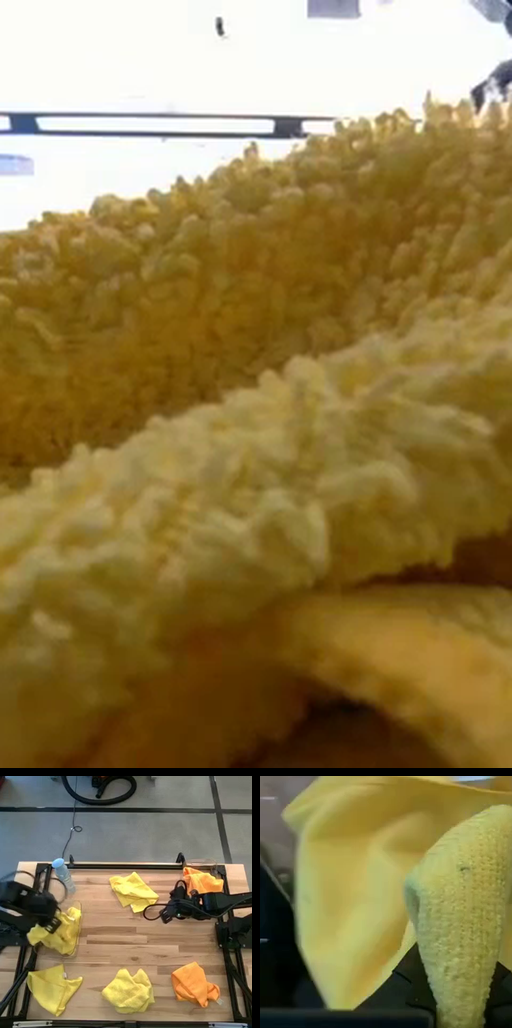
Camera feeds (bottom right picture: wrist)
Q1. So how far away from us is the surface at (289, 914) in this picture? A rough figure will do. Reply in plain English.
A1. Close to 279 millimeters.

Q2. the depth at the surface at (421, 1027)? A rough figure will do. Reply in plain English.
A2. It's 35 millimeters away.

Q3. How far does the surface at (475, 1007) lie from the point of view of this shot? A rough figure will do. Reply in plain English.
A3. Around 65 millimeters.

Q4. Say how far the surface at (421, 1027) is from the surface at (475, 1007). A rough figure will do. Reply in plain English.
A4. That's roughly 34 millimeters.

